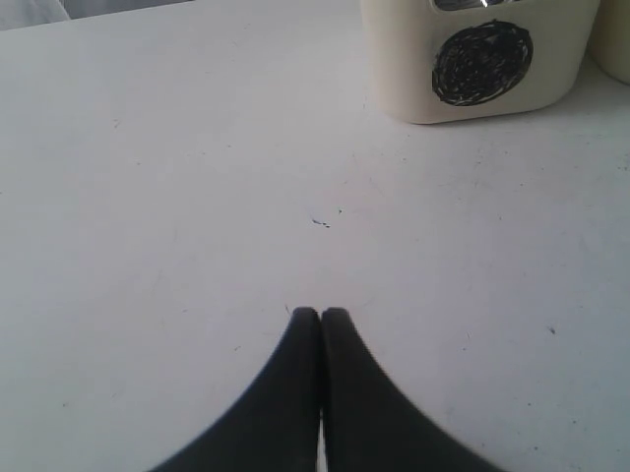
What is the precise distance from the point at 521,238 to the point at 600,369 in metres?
0.084

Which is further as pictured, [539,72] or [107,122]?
[107,122]

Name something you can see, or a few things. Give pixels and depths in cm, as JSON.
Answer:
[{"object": "circle bin", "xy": [396, 69], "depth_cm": 34.3}]

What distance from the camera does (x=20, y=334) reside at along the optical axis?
29.1cm

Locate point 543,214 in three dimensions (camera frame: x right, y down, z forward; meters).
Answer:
(0.140, 0.000, 0.297)

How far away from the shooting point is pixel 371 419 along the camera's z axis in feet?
0.234

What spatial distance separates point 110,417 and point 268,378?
0.198 m

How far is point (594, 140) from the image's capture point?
337 millimetres

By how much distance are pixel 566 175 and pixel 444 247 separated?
10.1cm

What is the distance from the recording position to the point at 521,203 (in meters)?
0.306

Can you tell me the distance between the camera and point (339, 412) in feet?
0.244

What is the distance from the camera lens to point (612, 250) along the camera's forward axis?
0.272 m

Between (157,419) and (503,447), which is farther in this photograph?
(157,419)

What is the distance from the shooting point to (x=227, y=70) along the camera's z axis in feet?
1.631

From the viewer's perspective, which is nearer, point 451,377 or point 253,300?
point 451,377

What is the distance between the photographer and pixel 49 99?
510 millimetres

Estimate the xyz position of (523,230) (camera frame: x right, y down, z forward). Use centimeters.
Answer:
(12.5, 1.0, 29.1)

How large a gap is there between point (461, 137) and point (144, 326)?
0.254 m
